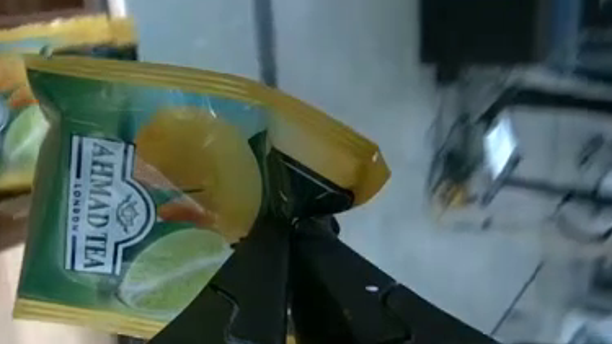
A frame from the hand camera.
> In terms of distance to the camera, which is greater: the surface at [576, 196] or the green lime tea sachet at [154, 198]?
The surface at [576, 196].
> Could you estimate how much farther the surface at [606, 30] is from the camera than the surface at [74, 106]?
2.13 m.
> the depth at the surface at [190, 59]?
1.37 m.
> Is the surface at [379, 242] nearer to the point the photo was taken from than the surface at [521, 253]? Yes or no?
Yes.
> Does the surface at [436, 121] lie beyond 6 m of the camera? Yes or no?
No.
